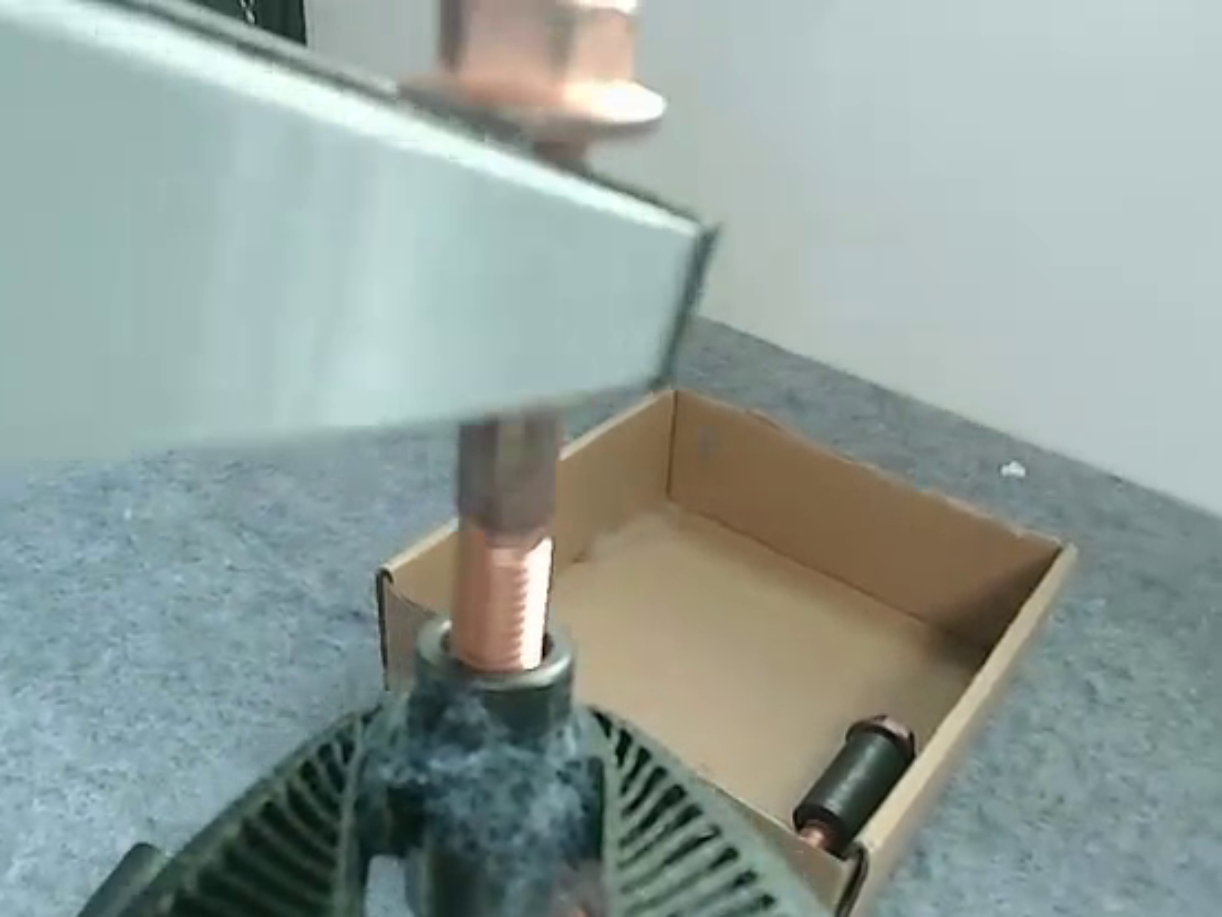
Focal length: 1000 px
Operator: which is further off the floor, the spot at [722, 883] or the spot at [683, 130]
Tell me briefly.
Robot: The spot at [722, 883] is higher.
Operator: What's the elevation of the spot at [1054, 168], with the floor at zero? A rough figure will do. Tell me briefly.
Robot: It's 5 in up.
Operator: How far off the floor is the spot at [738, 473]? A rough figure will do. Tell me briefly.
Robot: Its height is 1 in.
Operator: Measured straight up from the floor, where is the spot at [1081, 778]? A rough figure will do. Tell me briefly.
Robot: It's 0 in up.
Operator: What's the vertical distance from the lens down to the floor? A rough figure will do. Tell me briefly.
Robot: The camera is at 9 in.
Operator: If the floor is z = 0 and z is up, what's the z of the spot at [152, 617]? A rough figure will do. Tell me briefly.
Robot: It's 0 in up.
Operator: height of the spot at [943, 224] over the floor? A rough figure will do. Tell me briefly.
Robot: It's 3 in up.
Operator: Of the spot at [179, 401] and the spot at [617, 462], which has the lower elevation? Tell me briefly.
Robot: It's the spot at [617, 462].
